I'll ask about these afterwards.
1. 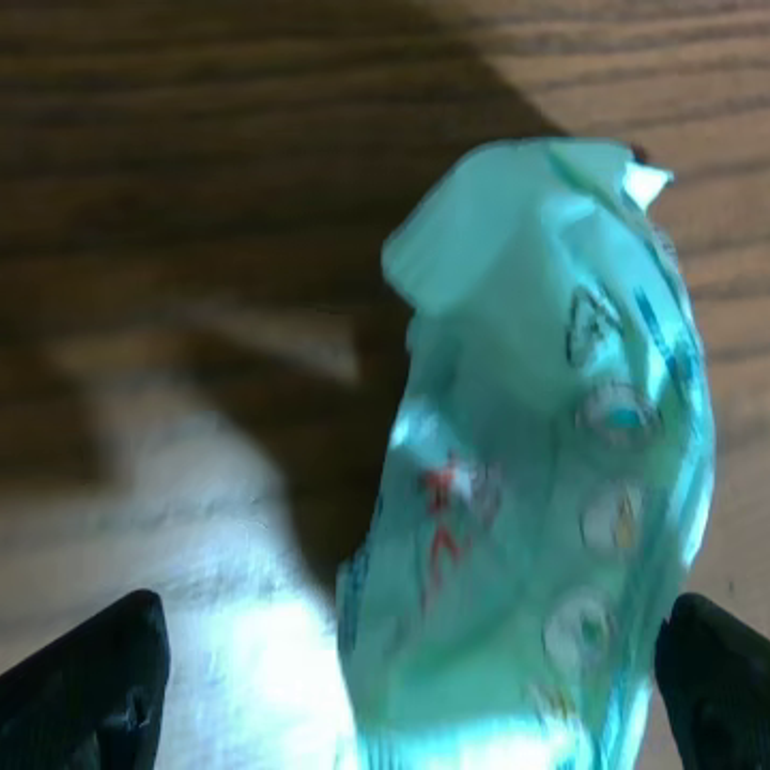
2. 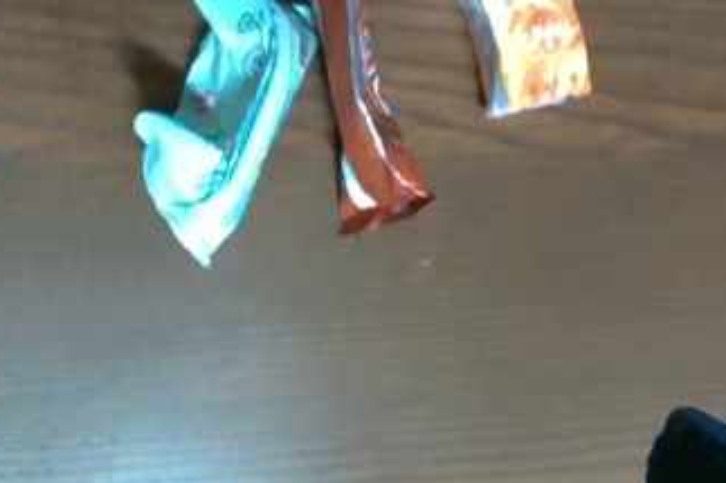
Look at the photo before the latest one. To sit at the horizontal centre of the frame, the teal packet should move left.
